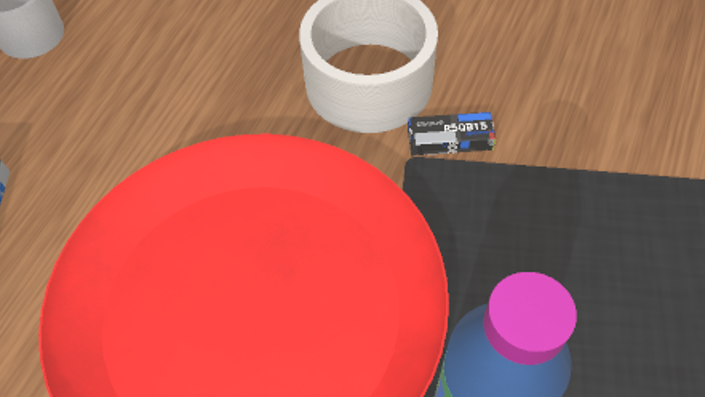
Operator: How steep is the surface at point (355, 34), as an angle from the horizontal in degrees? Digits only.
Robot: 90
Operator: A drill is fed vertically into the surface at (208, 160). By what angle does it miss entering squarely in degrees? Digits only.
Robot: 41
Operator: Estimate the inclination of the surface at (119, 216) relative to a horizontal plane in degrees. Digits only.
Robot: 39
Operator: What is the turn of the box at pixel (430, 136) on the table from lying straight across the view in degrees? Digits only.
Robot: 4
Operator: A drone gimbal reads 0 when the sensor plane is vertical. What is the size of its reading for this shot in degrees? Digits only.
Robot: 57
